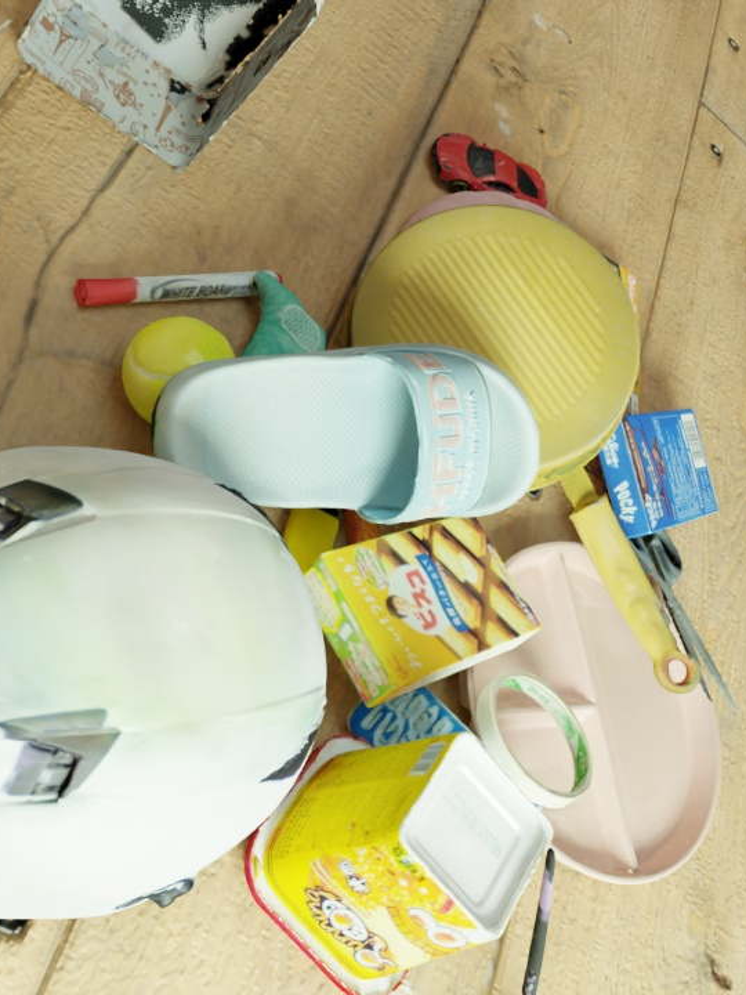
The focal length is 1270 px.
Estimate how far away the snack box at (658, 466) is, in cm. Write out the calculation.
Edge pixels: (637, 413), (666, 529)
Actual size across the view ≈ 8.9 cm
Apparent size = √((666 − 637)² + (529 − 413)²) = 120 px
Distance = focal length × actual size / apparent size = 1270 × 8.9 / 120 = 94.2 cm
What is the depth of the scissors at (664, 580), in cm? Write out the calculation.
Edge pixels: (646, 533), (736, 712)
Actual size across the view ≈ 14.2 cm
Apparent size = √((736 − 646)² + (712 − 533)²) = 200 px
Distance = focal length × actual size / apparent size = 1270 × 14.2 / 200 = 90.2 cm
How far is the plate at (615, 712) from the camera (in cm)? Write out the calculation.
Edge pixels: (505, 561), (686, 861)
Actual size across the view ≈ 23.3 cm
Apparent size = √((686 − 505)² + (861 − 561)²) = 350 px
Distance = focal length × actual size / apparent size = 1270 × 23.3 / 350 = 84.5 cm
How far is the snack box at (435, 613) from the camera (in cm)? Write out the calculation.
Edge pixels: (324, 637), (503, 561)
Actual size across the view ≈ 11.5 cm
Apparent size = √((503 − 324)² + (637 − 561)²) = 194 px
Distance = focal length × actual size / apparent size = 1270 × 11.5 / 194 = 75.3 cm
